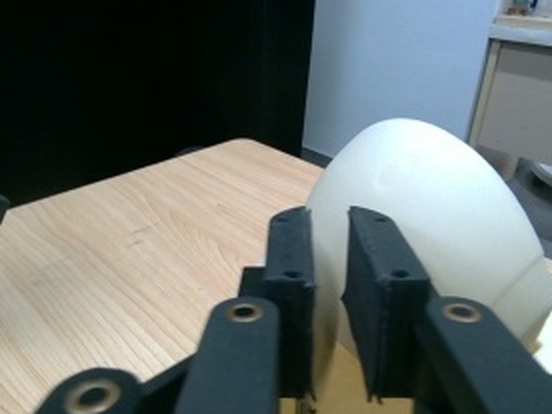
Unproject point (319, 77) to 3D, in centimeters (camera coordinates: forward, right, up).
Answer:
(181.1, 18.0, 54.0)

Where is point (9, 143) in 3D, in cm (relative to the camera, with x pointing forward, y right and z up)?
(118.6, -71.3, 17.1)

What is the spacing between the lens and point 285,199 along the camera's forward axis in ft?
1.82

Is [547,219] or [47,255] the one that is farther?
[547,219]

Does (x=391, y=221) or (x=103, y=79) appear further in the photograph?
(x=103, y=79)

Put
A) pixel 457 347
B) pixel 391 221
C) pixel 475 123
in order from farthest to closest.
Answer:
pixel 475 123 > pixel 391 221 > pixel 457 347

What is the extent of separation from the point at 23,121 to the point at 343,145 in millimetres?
1172

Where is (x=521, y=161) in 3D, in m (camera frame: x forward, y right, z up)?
(1.906, 1.098, 0.206)

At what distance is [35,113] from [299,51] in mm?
899

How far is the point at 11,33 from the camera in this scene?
1098 millimetres

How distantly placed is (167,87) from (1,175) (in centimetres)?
55.8

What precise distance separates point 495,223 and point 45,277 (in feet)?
1.40

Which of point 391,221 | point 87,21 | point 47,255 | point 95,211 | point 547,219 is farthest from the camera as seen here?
point 547,219

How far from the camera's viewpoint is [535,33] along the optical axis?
1.20 meters

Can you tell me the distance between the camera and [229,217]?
520mm

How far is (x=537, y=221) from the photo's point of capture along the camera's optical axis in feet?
5.20

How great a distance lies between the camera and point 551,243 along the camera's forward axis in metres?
1.46

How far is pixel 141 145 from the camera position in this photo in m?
1.47

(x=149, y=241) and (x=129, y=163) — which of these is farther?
(x=129, y=163)

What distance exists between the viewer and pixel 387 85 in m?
1.60

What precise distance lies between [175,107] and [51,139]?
412 millimetres

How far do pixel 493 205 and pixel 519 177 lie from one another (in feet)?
6.85

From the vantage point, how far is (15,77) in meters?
1.14
